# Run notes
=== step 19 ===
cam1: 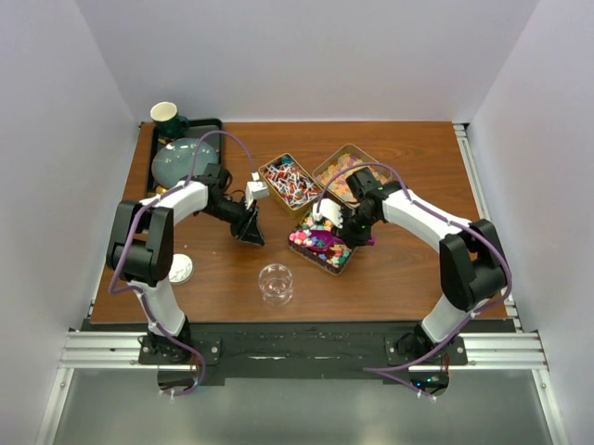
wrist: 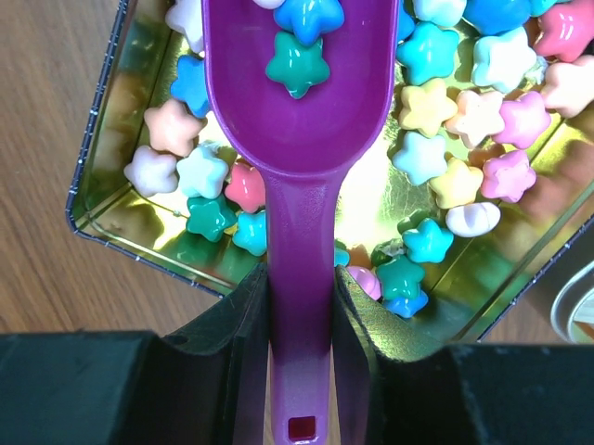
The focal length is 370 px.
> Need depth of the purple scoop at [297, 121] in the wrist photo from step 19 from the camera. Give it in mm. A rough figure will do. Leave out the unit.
125
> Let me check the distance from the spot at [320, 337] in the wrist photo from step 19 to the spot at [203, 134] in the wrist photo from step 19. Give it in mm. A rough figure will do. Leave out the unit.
100
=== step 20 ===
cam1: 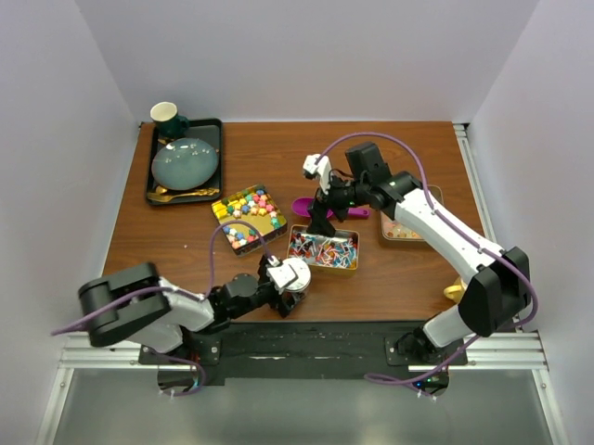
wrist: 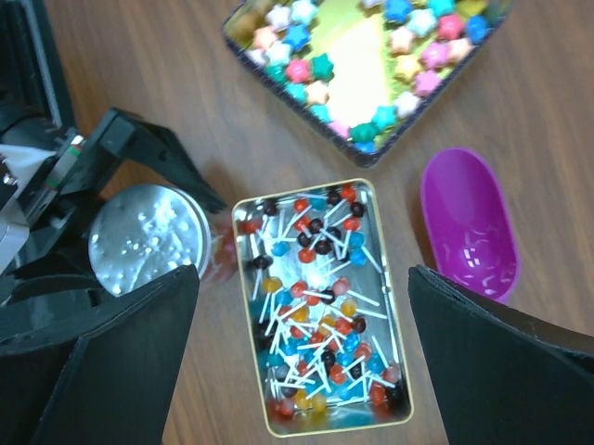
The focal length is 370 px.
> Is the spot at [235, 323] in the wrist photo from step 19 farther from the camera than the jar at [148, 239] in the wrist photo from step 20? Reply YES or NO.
NO
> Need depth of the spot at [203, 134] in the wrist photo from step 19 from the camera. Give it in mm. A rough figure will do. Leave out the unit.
160
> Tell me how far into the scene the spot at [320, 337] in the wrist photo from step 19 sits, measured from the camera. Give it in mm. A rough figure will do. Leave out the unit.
122
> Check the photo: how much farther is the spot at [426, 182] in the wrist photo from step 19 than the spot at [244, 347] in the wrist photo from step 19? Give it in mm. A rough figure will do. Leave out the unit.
103
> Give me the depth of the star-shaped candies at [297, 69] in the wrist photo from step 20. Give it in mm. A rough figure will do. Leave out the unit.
329
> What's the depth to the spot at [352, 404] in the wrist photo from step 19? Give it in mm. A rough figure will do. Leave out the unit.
77
